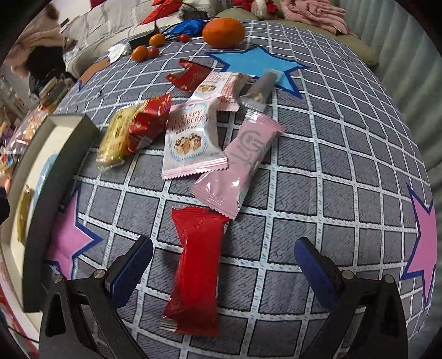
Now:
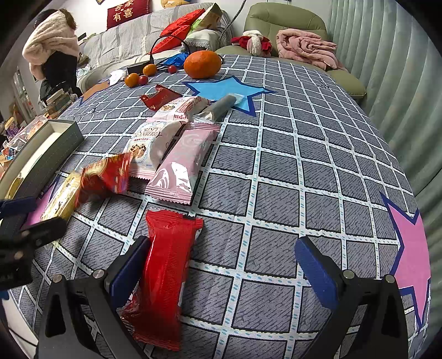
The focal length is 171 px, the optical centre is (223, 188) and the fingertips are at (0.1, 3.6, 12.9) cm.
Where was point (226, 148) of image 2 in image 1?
[286, 140]
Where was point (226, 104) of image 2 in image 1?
[270, 83]
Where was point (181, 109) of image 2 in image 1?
[226, 91]
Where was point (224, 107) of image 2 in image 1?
[268, 86]
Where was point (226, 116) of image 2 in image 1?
[272, 96]
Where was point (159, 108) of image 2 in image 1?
[195, 89]
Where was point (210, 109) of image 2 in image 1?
[257, 89]
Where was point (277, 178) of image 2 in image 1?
[336, 174]
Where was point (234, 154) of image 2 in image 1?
[295, 148]
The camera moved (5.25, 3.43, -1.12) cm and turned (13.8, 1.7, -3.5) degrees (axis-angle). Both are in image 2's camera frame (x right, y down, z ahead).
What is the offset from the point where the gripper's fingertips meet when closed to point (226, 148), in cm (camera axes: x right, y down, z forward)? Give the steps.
In image 1: (286, 140)
Lens distortion: too large to triangulate
Depth ≈ 16.6 cm
Right of the camera = (x - centre x) * depth / focal length = (226 - 223) * 16.6 / 171 = 0.3 cm
Down from the camera = (y - centre y) * depth / focal length = (148 - 188) * 16.6 / 171 = -3.9 cm
Offset = (right, down, depth) - fingertips = (0.3, -3.9, 16.6) - (0.1, 3.6, 12.9) = (0.2, -7.5, 3.7) cm
Would closing now pinch that exact spot? no
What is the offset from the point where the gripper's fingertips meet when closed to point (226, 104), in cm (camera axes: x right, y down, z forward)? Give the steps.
In image 1: (270, 83)
Lens distortion: too large to triangulate
Depth ≈ 20.5 cm
Right of the camera ≈ 0.5 cm
Down from the camera ≈ -11.1 cm
Offset = (right, down, depth) - fingertips = (0.5, -11.1, 20.5) - (0.1, 3.6, 12.9) = (0.4, -14.7, 7.6) cm
Would closing now pinch that exact spot? no
